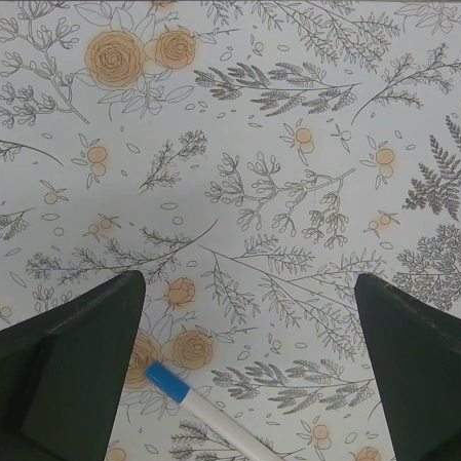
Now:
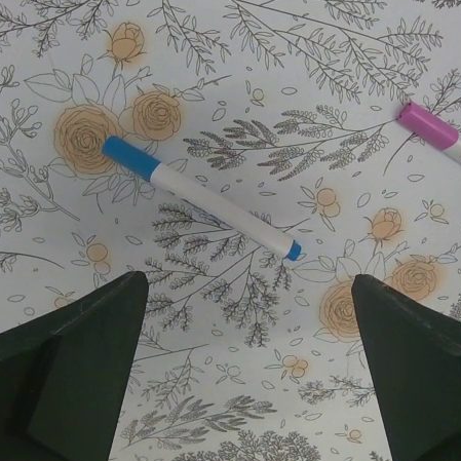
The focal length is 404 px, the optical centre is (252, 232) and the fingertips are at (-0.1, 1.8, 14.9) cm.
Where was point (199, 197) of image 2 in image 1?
[216, 420]
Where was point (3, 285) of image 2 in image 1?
out of view
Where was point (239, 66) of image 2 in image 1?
[265, 321]
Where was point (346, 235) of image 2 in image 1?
out of view
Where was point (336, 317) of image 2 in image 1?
out of view
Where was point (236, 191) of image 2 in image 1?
[247, 418]
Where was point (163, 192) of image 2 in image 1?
[186, 411]
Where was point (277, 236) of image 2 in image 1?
out of view
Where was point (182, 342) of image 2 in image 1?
out of view
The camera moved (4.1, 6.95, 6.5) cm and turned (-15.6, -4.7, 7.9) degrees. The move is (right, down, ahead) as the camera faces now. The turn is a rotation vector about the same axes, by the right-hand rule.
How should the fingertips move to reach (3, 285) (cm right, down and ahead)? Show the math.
Same point in image 1: out of view, so can't triangulate
Estimated depth ≈ 24.8 cm
Right of the camera ≈ -15.5 cm
Down from the camera ≈ 3.3 cm
From the fingertips = (right, down, depth) − fingertips = (-15.5, 3.3, 24.8) − (-0.1, 1.8, 14.9) = (-15.4, 1.5, 9.9) cm
Between the fingers? no
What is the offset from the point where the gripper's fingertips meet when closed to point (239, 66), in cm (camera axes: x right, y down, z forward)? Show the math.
Same point in image 1: (265, 321)
Lens distortion: small
Corrected for the turn = (265, 321) rotated by (15.6, 4.7, -7.9) degrees = (302, 205)
Disparity in y = 205 − 66 = 139 px
Pixels from centre = 205 − 232 = -27 px
Depth = (focal length × move down − pixels from centre × move ahead) / disparity = (404 × 6.95 − (-27) × 6.5) / 139 = (2807.8 − (-175.5)) / 139 = 2983.3 / 139 = 21.5 cm
Right of the camera = (x − centre x) × depth / focal length = (239 − 252) × 21.5 / 404 = -0.7 cm
Down from the camera = (y − centre y) × depth / focal length = (66 − 232) × 21.5 / 404 = -8.8 cm
From the fingertips = (right, down, depth) − fingertips = (-0.7, -8.8, 21.5) − (-0.1, 1.8, 14.9) = (-0.6, -10.6, 6.6) cm
Between the fingers? no
